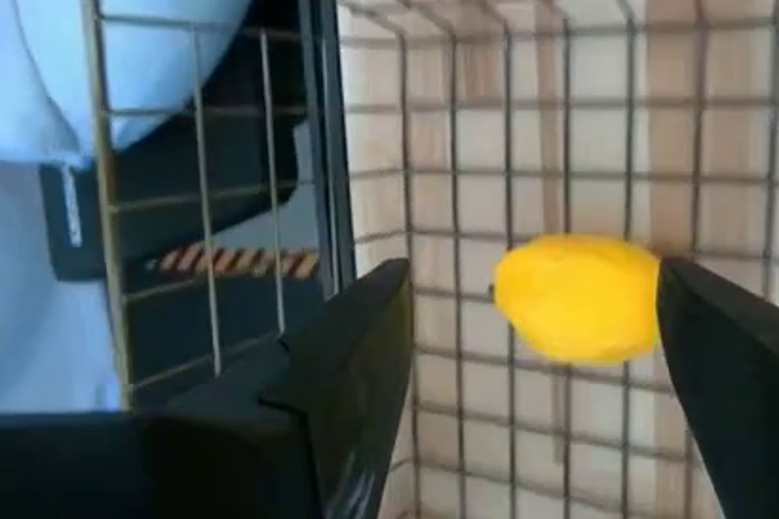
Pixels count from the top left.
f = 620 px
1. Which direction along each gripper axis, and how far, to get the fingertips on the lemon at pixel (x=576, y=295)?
Right 2.2 cm, down 5.5 cm and forward 8.9 cm.
